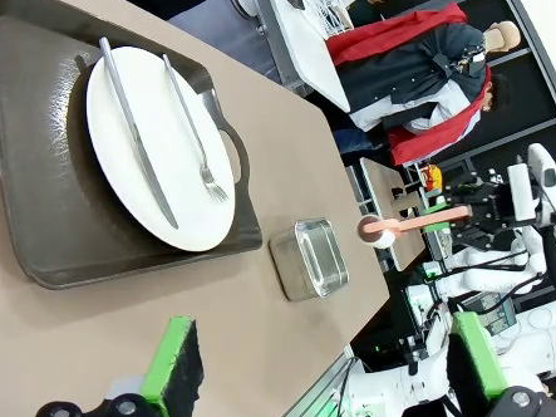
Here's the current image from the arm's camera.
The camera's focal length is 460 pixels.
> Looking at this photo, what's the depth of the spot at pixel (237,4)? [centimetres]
325.8 cm.
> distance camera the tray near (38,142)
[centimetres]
36.5 cm.
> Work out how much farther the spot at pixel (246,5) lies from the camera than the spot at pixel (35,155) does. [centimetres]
299.9 cm.
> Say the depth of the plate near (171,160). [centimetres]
53.4 cm.
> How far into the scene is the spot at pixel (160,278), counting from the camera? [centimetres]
46.2 cm.
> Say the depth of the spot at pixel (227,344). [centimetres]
52.1 cm.
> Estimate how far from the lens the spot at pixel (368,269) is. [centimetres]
115.6 cm.
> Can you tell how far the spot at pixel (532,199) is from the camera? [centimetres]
58.1 cm.
